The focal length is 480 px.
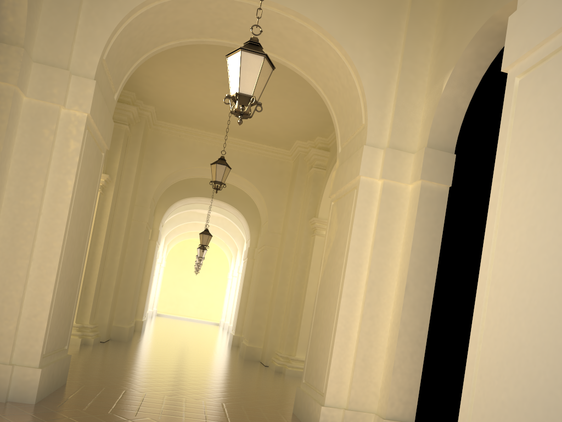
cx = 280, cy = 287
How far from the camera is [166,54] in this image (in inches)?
404

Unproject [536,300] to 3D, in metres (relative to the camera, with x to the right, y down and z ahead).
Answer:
(1.51, 0.07, 2.84)

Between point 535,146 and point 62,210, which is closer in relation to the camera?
point 535,146

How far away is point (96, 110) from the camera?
20.3 feet

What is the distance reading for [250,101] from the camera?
4.64m

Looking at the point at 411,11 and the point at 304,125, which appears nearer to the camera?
the point at 411,11

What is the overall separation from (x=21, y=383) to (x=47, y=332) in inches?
25.7

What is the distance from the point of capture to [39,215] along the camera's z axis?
5.75 meters

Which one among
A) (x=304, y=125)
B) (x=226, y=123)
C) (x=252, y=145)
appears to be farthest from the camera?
(x=252, y=145)

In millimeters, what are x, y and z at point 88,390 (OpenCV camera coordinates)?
(-2769, 1476, 6920)

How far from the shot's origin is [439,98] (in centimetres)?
623

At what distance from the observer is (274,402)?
8397 mm

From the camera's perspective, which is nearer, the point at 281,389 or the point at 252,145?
the point at 281,389

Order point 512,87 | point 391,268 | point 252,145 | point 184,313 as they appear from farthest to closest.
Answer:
point 184,313 → point 252,145 → point 391,268 → point 512,87

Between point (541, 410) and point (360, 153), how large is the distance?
478 cm

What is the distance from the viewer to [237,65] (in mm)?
4601

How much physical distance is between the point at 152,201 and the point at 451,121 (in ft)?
33.7

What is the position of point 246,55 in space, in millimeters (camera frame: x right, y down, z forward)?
(-326, -2201, 4565)

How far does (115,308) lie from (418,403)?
1025 cm

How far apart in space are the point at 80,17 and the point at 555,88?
218 inches

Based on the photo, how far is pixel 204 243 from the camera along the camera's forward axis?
17.3m

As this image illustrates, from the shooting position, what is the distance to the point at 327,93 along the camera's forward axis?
7.71 m

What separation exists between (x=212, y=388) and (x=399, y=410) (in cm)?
382
